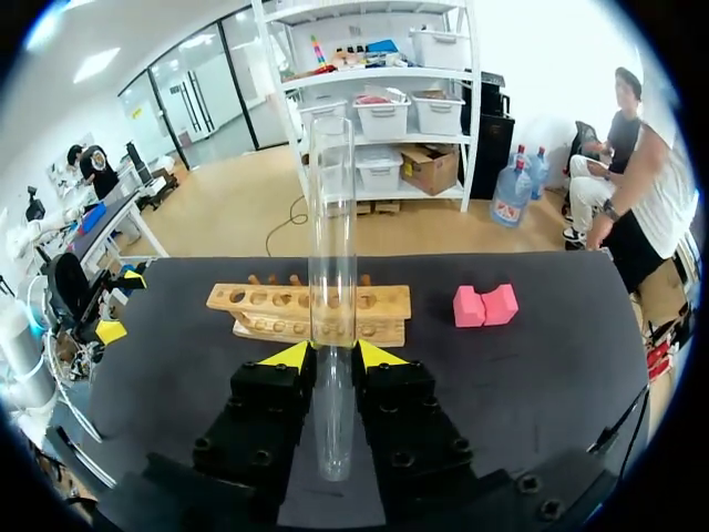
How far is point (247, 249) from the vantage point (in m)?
1.658

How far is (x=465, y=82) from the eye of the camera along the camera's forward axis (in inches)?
44.71

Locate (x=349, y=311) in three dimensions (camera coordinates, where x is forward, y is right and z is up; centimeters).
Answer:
(10.8, 0.4, -2.5)

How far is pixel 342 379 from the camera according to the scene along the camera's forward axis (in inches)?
3.94

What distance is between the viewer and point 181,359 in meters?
0.289

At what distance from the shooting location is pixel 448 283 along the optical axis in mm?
323

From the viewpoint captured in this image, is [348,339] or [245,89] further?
[245,89]

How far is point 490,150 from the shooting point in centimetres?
127.3

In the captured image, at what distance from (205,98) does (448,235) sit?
3769 millimetres

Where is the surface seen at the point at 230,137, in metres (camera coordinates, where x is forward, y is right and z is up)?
(3.133, -1.768, 1.946)

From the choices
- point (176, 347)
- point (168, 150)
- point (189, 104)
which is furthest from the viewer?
point (168, 150)

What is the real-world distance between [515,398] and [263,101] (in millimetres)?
3658

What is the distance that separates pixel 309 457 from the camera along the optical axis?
191 mm

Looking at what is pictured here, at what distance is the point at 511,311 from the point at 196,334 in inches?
18.45

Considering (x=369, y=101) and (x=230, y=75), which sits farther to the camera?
(x=230, y=75)

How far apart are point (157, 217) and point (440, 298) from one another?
341.3cm

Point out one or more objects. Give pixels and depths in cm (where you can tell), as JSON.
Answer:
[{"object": "rack", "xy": [277, 310], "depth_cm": 23.8}, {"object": "pink block", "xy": [489, 304], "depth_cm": 26.5}, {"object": "clear test tube", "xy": [332, 277]}]

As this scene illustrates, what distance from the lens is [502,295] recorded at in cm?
25.1
